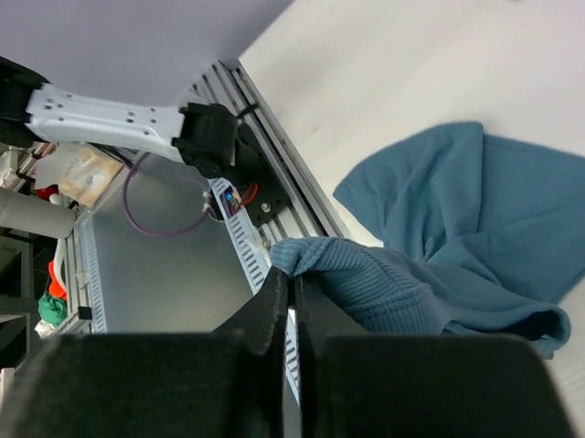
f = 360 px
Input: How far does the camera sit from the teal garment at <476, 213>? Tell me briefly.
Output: Its depth is about 36.9 cm.
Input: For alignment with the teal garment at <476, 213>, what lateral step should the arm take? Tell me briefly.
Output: For the teal garment at <476, 213>: 19.0 cm right.
